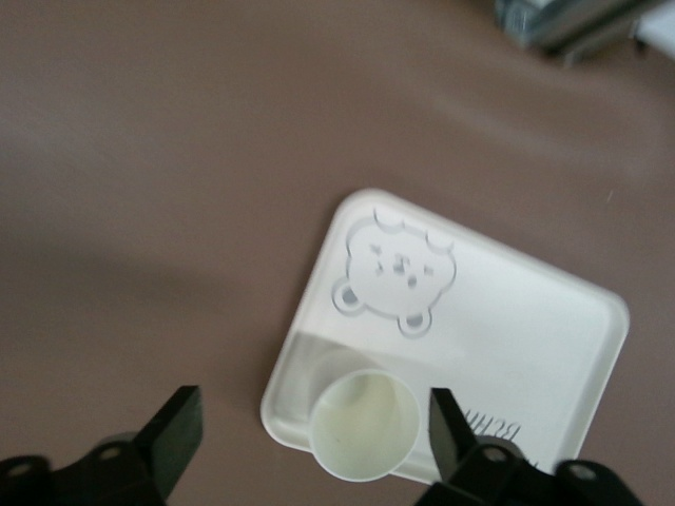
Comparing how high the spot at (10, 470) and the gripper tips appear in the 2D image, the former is lower.
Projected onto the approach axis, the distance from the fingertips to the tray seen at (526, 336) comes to 21.4 cm.
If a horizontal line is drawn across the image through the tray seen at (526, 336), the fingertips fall below it.
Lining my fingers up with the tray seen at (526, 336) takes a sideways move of 18.3 cm right.
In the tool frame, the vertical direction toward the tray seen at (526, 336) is down.
